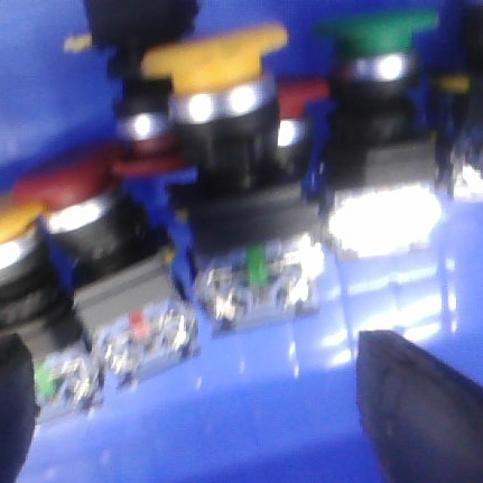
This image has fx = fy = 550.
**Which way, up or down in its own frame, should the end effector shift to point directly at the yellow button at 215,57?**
up

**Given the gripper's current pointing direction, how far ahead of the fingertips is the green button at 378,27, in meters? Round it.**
0.07 m

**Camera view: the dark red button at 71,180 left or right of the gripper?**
left

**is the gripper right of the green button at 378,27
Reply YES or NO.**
NO

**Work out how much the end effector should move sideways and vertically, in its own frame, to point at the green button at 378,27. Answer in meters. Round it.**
right: 0.05 m; up: 0.07 m

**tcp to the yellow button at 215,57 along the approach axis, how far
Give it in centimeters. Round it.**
5 cm

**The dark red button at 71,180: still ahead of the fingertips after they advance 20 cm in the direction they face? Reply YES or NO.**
NO

